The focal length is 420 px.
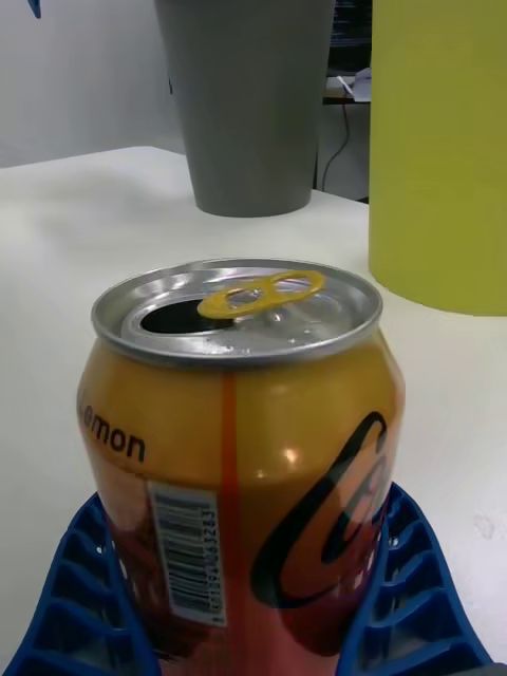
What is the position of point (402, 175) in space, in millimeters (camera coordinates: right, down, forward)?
(110, -119, 296)

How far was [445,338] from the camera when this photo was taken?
292mm

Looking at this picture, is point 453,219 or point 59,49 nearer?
point 453,219

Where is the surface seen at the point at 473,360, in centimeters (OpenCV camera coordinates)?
(14.7, 1.3, 26.9)

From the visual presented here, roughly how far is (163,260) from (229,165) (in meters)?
0.154

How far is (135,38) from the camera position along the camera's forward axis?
147.9 centimetres

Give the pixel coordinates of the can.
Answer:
(238, 444)

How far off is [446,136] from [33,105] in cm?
155.4

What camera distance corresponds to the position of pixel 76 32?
4.452 ft

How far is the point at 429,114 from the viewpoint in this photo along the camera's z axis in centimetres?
25.9

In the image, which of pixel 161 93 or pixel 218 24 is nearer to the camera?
pixel 218 24

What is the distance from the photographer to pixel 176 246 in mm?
465

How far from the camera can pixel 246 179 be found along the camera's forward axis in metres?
0.499

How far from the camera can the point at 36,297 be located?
370mm

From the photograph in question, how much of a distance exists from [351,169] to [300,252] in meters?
2.113

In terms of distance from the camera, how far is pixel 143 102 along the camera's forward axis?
5.260 ft

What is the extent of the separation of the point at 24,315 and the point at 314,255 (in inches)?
10.82

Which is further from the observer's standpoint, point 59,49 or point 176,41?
point 59,49
